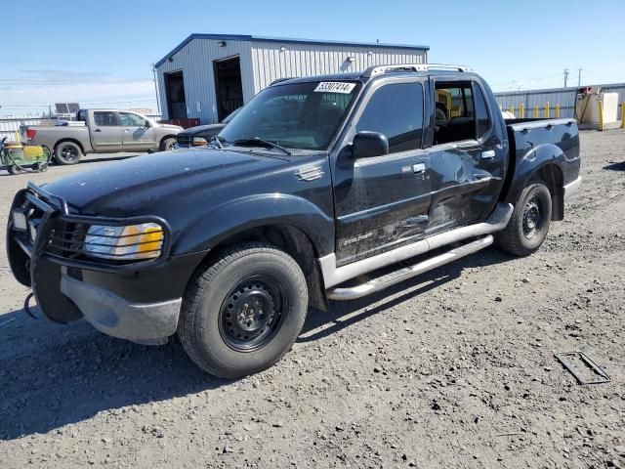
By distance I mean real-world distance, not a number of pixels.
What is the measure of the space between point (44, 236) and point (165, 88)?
26.5m

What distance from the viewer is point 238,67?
2517cm

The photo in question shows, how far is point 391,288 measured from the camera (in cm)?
465

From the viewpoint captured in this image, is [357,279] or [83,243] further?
[357,279]

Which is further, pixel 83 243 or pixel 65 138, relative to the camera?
pixel 65 138

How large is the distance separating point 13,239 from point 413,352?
9.73ft

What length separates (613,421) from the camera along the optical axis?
8.71ft

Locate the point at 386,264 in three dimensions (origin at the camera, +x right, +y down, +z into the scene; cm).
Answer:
(58, 23, 386)

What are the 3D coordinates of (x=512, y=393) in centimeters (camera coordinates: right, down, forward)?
(119, 95, 296)

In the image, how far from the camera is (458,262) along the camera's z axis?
5379mm

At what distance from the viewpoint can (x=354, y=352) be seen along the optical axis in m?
3.52

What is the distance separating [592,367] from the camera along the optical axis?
3193mm

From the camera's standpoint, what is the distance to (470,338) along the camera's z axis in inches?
144

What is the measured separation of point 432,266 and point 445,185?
707mm

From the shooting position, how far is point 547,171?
5.54 metres

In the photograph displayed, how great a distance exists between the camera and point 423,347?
357 centimetres

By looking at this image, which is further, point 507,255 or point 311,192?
point 507,255

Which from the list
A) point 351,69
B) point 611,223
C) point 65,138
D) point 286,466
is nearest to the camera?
point 286,466

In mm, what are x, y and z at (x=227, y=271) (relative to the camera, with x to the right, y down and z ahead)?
(-504, 216, 2920)

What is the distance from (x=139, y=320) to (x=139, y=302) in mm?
109

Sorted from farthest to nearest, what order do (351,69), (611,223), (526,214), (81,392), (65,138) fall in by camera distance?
(351,69), (65,138), (611,223), (526,214), (81,392)

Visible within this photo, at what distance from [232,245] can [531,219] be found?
12.3 feet

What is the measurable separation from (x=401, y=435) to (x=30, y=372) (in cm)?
247
